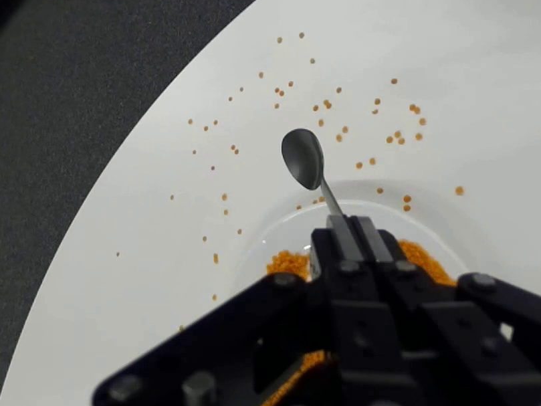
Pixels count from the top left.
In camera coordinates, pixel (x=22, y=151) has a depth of 217 centimeters.
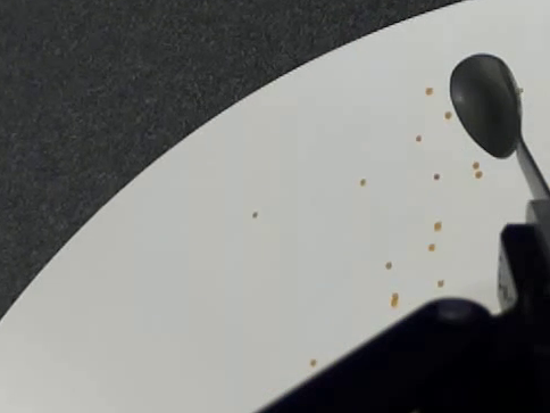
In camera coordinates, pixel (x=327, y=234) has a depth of 52 centimeters.
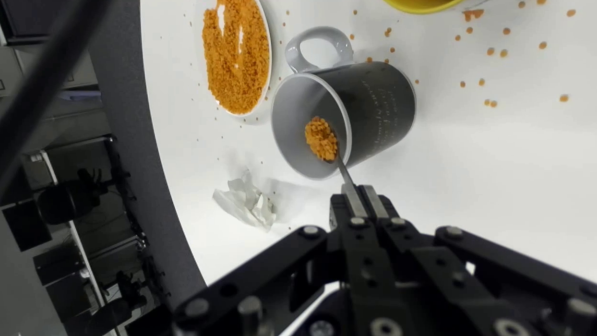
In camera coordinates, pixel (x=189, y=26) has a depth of 54 centimeters.
